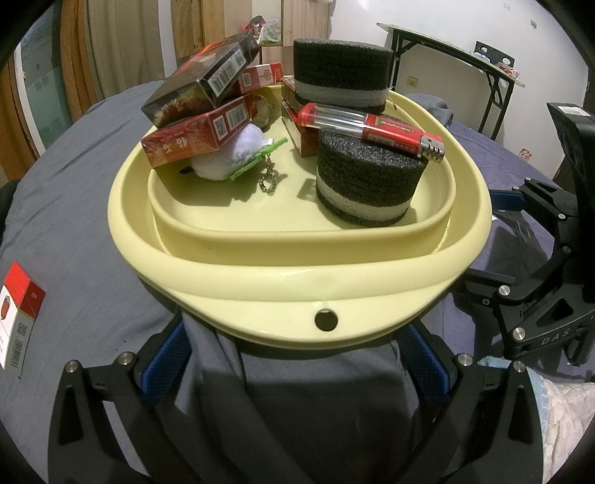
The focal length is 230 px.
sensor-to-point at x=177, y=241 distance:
10.0 cm.
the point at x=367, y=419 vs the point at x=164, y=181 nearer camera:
The point at x=367, y=419.
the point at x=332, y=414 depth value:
8.1 cm.
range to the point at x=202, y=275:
7.4 cm.
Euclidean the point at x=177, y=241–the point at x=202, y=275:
3.8 cm.
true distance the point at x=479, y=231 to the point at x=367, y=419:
10.5 cm.
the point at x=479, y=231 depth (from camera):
8.7 cm.
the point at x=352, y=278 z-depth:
7.2 cm.
